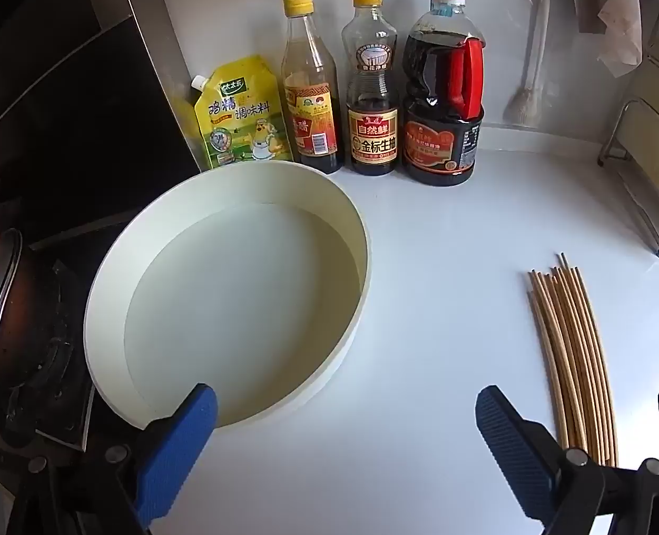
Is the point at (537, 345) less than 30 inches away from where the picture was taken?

Yes.

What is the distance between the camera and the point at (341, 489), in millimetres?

211 millimetres.

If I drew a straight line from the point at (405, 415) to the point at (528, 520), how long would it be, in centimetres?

15.1 centimetres.

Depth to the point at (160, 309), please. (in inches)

12.2 inches.

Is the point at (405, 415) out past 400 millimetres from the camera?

No.

